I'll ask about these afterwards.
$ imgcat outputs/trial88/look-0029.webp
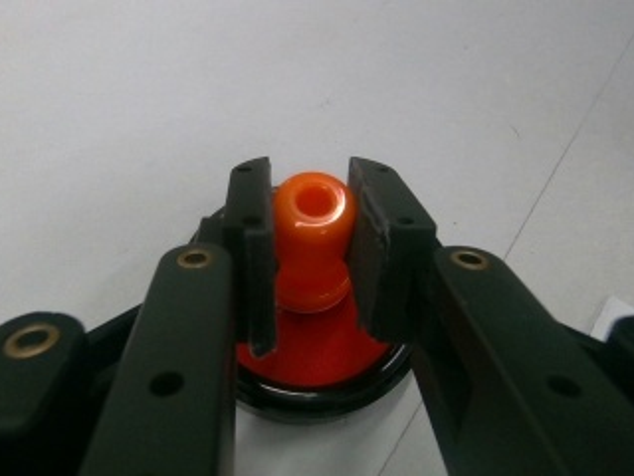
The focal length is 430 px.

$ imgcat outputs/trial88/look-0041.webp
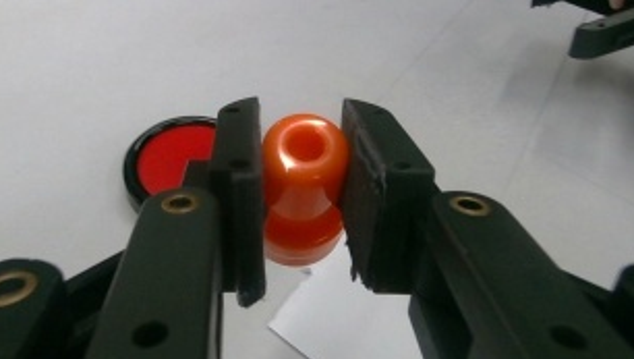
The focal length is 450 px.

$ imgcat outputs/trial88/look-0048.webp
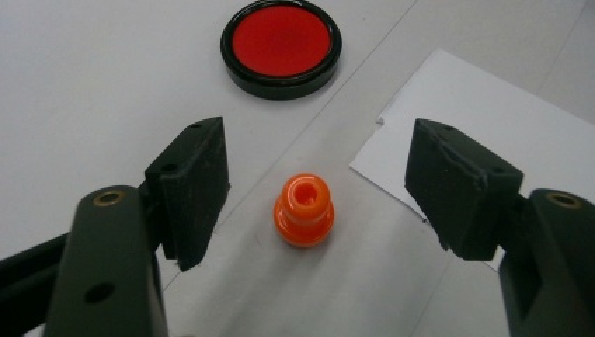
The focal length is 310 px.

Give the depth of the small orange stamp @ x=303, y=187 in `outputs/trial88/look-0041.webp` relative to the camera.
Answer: 97 millimeters
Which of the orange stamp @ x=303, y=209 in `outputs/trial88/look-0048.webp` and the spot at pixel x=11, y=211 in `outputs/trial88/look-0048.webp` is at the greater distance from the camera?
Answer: the spot at pixel x=11, y=211 in `outputs/trial88/look-0048.webp`
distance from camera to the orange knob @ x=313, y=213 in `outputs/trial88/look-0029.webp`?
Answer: 100 millimeters
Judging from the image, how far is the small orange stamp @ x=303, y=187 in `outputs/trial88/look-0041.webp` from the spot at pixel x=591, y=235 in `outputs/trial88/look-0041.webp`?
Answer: 226 millimeters
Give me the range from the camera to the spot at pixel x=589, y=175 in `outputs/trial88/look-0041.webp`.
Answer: 295 millimeters
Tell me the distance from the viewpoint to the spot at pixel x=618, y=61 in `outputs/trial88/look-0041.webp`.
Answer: 402 millimeters
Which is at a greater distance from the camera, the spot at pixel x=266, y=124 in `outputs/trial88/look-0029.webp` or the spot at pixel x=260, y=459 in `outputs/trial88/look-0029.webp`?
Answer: the spot at pixel x=266, y=124 in `outputs/trial88/look-0029.webp`
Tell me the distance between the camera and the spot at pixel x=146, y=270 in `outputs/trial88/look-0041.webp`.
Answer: 59 millimeters
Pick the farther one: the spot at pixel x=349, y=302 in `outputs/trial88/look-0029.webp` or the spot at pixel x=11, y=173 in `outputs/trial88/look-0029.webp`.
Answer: the spot at pixel x=11, y=173 in `outputs/trial88/look-0029.webp`
